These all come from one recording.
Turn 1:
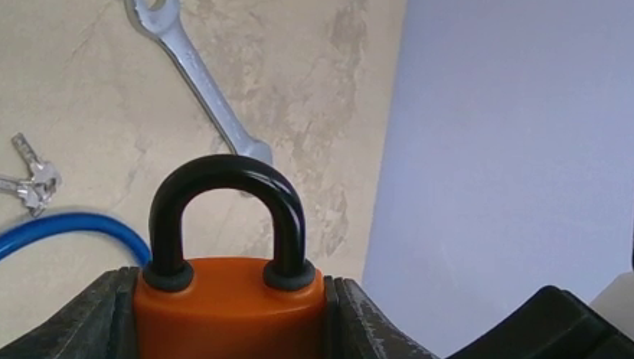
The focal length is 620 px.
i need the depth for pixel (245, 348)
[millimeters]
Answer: 123 mm.
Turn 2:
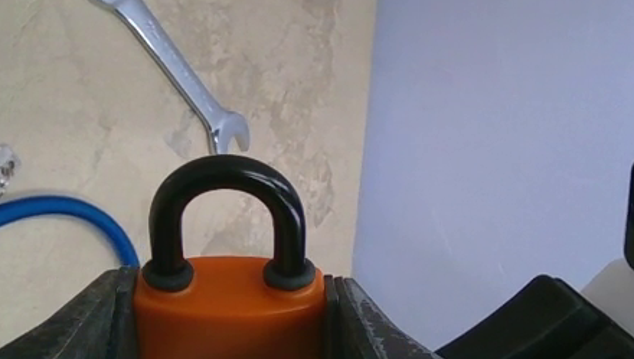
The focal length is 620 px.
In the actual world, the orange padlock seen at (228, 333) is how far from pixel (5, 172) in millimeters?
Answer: 262 mm.
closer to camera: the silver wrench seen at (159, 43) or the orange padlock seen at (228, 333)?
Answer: The orange padlock.
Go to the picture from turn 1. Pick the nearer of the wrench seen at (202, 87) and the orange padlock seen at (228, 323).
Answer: The orange padlock.
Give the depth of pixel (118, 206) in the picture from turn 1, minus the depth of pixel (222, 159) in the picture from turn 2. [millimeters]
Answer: 289 mm.
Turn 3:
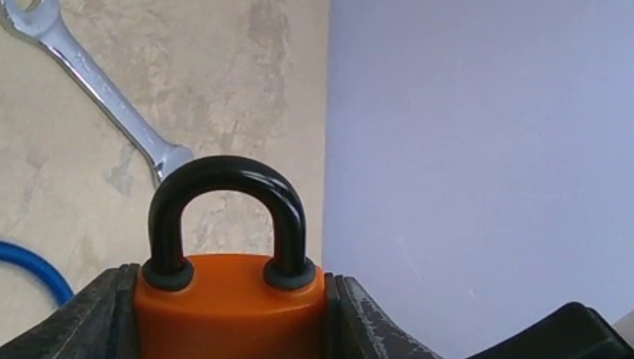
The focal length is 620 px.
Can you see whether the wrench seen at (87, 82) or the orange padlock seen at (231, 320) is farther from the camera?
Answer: The wrench.
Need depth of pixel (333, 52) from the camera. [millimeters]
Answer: 816 mm.
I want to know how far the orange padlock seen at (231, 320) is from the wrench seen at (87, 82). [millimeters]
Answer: 330 mm.
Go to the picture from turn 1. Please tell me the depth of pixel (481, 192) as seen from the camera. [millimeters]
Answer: 790 mm.
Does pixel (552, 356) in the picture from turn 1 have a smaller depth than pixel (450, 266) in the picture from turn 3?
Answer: Yes.
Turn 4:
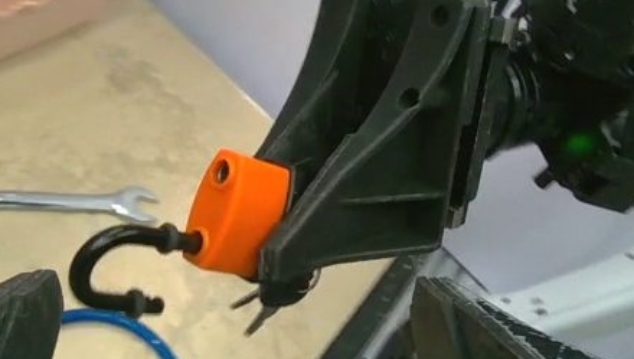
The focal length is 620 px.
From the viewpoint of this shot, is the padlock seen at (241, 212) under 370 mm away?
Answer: Yes.
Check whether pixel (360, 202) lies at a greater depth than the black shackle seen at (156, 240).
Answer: Yes.
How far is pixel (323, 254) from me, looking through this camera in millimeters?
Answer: 234 mm.
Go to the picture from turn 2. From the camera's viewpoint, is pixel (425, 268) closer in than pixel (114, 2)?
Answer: No.
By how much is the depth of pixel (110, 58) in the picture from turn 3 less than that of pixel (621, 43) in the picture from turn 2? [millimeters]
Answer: 268 mm.
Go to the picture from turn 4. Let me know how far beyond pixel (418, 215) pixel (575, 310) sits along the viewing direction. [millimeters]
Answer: 272 mm.
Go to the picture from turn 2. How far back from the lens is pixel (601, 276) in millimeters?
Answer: 221 mm.
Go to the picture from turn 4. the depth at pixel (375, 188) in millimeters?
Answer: 242 mm.
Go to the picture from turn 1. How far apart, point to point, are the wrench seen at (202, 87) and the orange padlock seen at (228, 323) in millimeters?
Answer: 357 mm.
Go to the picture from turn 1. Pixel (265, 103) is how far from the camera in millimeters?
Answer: 547 mm.
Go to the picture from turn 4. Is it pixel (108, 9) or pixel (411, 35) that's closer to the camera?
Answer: Pixel (411, 35).
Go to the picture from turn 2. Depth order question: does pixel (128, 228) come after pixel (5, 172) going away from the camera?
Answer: Yes.
